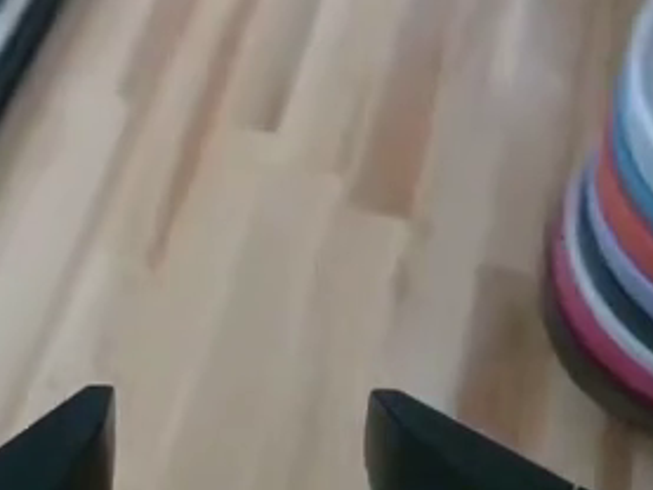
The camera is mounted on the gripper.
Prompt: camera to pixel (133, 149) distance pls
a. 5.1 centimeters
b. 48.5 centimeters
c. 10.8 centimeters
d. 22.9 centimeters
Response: b. 48.5 centimeters

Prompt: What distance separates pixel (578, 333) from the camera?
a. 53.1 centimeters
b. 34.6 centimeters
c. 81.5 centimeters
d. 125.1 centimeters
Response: b. 34.6 centimeters

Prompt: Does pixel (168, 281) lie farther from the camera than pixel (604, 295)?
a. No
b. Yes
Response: b. Yes

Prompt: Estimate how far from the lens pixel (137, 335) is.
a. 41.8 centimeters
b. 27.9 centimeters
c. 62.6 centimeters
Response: a. 41.8 centimeters

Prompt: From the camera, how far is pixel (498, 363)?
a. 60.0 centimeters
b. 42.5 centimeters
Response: b. 42.5 centimeters

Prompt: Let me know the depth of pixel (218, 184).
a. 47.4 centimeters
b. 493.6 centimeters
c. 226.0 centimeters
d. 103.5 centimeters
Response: a. 47.4 centimeters

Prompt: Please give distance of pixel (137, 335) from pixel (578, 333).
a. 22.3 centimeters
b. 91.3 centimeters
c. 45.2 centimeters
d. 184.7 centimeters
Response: a. 22.3 centimeters

